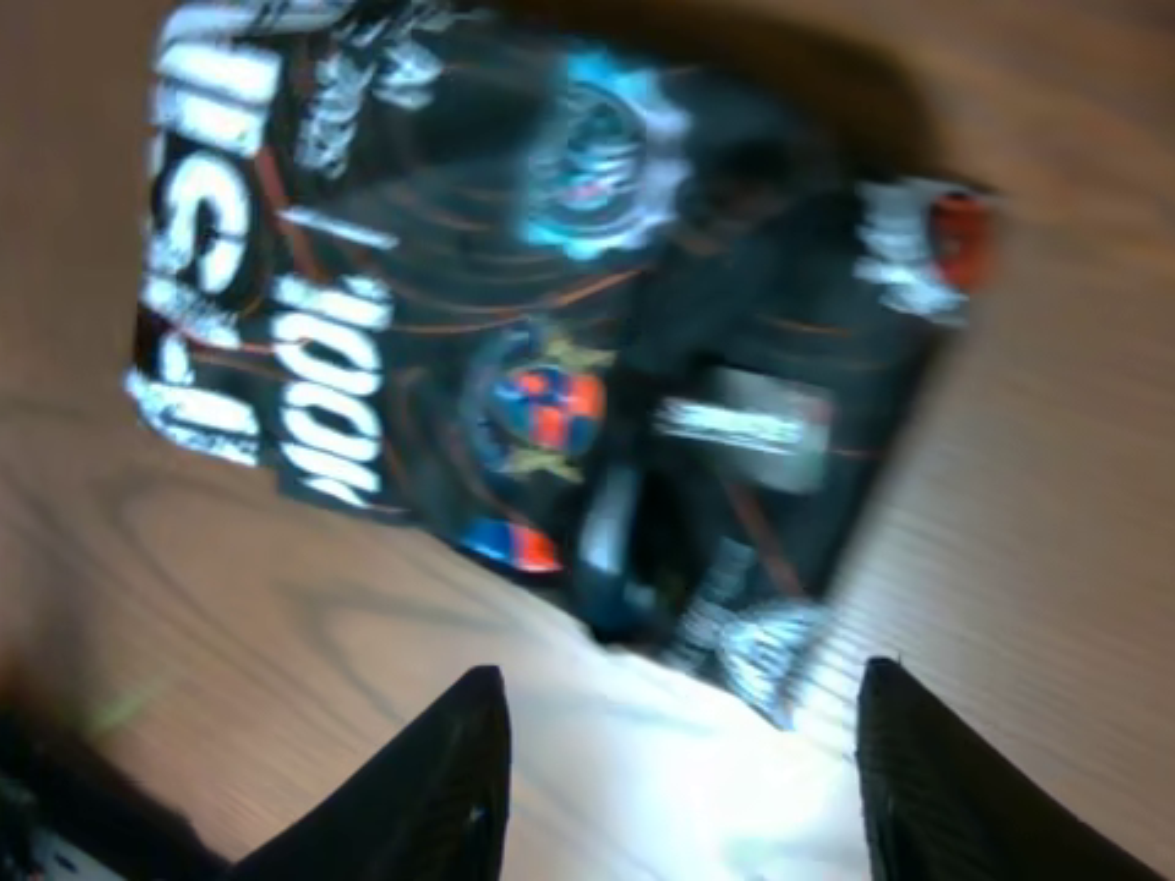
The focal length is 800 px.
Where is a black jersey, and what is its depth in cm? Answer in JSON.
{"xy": [515, 241], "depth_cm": 20.9}
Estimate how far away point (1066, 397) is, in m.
0.207
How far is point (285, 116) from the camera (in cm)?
21.6
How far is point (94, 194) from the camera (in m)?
0.306
